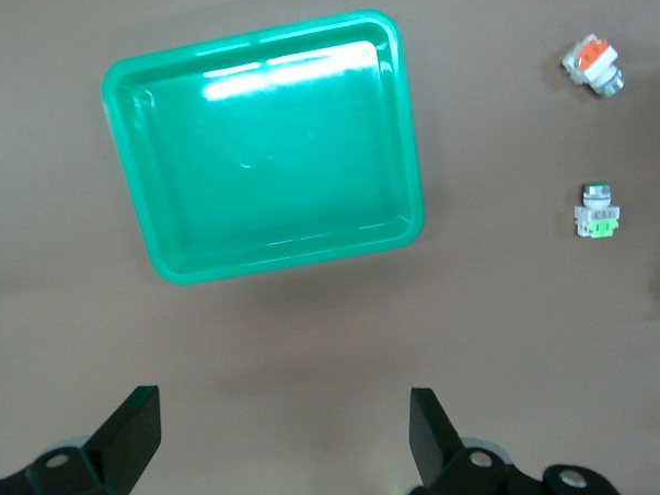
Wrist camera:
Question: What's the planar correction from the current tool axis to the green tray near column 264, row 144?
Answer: Left by 4.8 cm, then up by 14.2 cm

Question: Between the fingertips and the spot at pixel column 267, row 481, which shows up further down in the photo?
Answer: The spot at pixel column 267, row 481

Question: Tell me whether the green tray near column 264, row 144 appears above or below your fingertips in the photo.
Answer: Above

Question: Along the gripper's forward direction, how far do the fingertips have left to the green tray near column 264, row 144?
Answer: 35.4 cm

